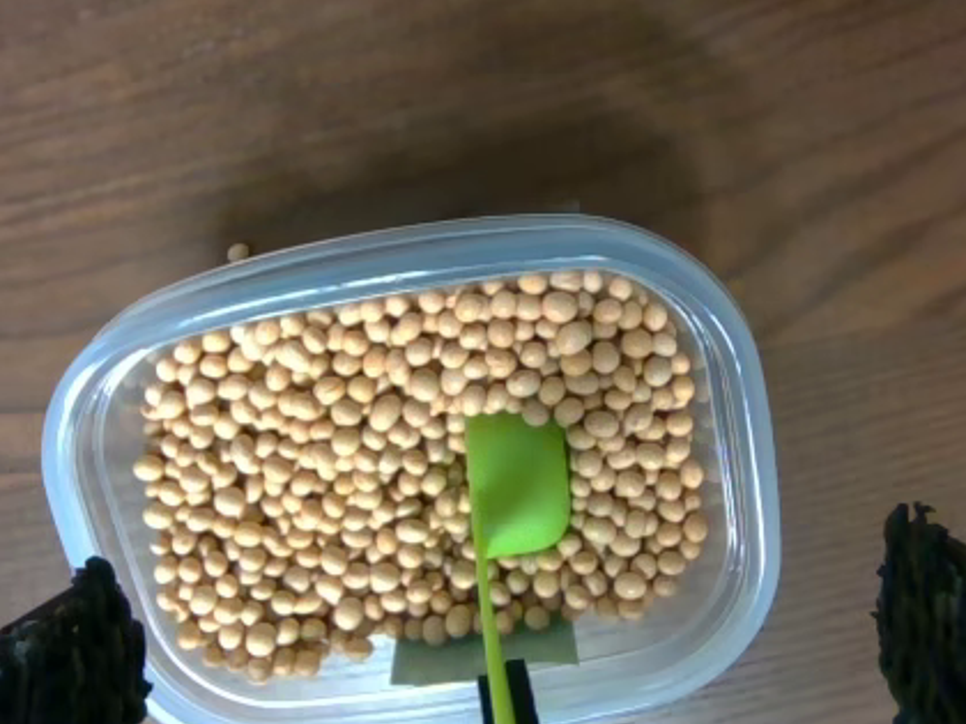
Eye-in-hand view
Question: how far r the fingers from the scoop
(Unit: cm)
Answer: 8.1 centimetres.

